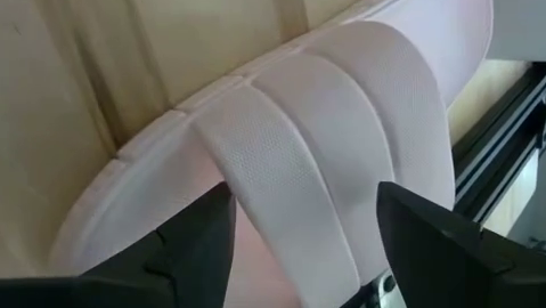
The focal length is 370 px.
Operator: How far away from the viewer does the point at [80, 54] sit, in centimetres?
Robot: roughly 10.8 cm
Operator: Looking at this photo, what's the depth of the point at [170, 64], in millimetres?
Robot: roughly 127 mm
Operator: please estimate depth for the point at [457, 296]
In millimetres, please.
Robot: roughly 71 mm
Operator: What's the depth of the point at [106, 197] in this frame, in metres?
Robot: roughly 0.102 m
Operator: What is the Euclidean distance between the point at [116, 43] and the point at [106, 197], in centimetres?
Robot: roughly 4.8 cm
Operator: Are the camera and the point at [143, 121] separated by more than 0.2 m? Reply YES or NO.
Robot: NO
